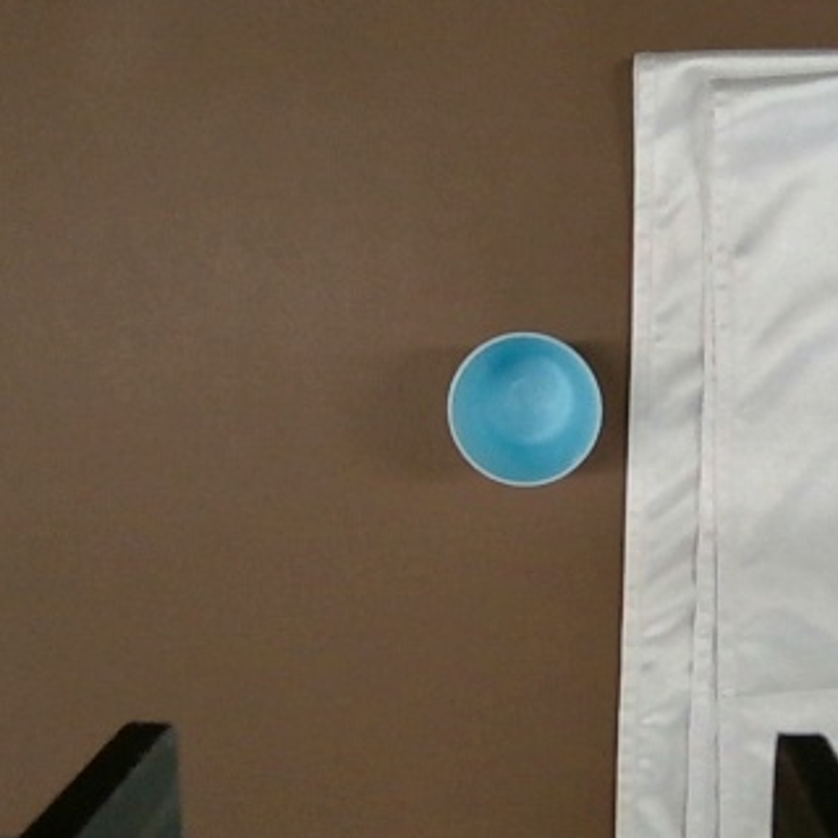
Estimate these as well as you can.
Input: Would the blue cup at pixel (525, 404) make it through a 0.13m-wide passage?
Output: Yes
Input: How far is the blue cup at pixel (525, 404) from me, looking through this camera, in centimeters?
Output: 58.6cm
